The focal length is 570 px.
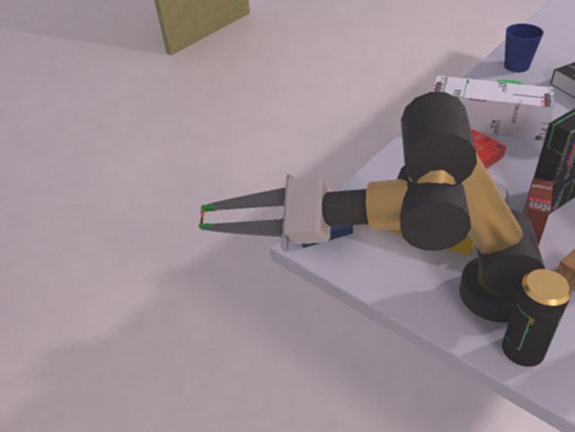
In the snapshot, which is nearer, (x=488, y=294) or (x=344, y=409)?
(x=488, y=294)

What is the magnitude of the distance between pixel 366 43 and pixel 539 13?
4.307ft

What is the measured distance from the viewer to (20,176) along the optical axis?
6.921 feet

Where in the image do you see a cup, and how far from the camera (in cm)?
[521,48], 119.1 cm

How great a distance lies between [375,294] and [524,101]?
486 mm

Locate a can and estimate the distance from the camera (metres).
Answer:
(535,317), 0.650 metres

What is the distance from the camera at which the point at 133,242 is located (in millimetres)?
1814

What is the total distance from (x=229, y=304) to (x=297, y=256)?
76.5 centimetres

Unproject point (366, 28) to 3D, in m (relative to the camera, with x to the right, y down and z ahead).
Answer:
(0.389, -0.927, 2.807)

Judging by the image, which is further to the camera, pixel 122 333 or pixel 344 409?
pixel 122 333

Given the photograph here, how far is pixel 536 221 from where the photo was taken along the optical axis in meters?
0.822

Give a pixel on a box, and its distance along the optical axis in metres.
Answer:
[502, 106], 1.036 metres

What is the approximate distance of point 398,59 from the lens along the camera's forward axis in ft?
8.385

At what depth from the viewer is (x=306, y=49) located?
268.4 cm

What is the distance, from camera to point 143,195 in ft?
6.499

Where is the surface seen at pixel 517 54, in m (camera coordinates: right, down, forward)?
(0.488, -0.343, 1.206)

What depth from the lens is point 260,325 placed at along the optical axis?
1.545 m

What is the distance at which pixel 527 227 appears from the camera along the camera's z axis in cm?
73.0

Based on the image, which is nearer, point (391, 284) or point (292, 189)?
point (292, 189)

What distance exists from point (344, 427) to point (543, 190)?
2.477 ft
